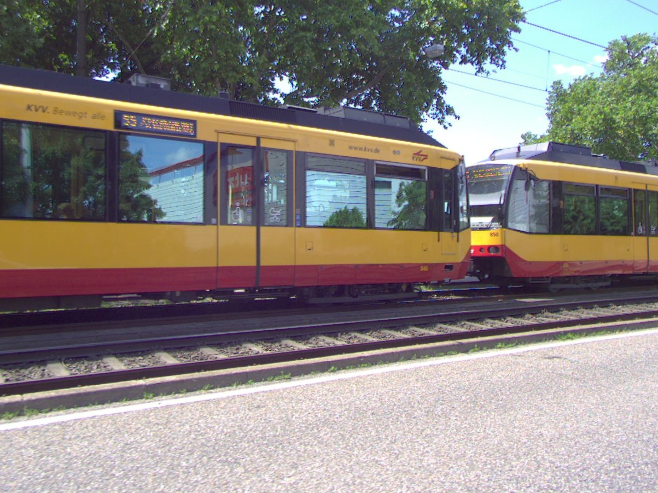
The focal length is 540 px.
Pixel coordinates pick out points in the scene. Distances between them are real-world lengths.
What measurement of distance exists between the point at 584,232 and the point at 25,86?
1397 centimetres

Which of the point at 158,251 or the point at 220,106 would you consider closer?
the point at 158,251

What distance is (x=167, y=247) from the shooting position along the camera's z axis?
8238 millimetres

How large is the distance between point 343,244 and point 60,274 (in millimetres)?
5158

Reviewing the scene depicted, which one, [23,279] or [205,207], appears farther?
[205,207]

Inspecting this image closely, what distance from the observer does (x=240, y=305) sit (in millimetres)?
11249

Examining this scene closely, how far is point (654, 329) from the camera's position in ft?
30.1

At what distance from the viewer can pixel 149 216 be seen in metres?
8.11

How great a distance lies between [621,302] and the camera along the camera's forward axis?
13793mm

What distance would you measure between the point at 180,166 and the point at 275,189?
180 centimetres

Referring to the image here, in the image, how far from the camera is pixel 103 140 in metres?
9.69

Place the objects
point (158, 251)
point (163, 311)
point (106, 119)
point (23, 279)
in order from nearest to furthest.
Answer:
point (23, 279) → point (106, 119) → point (158, 251) → point (163, 311)

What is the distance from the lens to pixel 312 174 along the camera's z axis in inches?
393

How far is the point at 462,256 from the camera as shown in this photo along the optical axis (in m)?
12.5

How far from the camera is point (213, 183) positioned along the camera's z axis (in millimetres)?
11327

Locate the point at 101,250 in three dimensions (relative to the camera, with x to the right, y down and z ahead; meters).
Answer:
(-3.35, 0.06, 7.59)

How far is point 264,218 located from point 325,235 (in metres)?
1.34

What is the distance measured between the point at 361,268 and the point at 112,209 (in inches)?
194

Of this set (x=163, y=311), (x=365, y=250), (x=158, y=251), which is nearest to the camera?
(x=158, y=251)

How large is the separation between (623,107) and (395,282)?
36.6 metres

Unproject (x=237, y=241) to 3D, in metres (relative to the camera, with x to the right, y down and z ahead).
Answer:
(-1.56, -0.08, 8.99)

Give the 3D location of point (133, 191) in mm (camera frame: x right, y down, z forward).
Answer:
(-3936, -1054, 10406)

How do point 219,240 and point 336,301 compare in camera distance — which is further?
point 336,301
